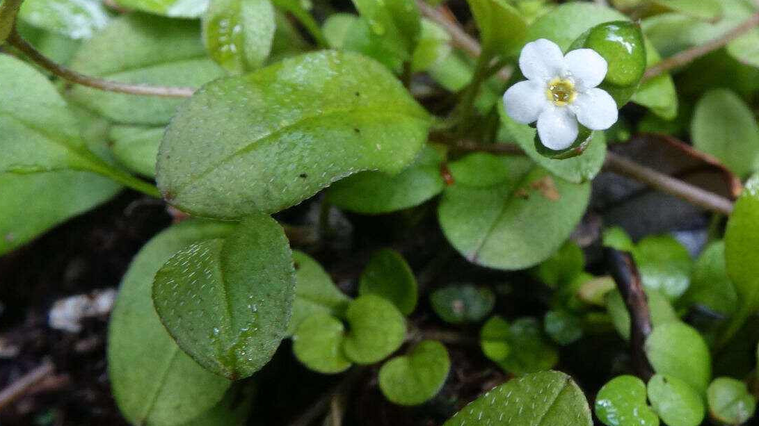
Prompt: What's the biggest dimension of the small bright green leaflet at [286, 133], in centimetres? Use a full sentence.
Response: The estimate for the length of the small bright green leaflet at [286, 133] is 1.5 centimetres.

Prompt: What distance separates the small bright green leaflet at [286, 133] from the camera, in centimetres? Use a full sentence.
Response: From the viewpoint of this photo, the small bright green leaflet at [286, 133] is 5.2 centimetres away.

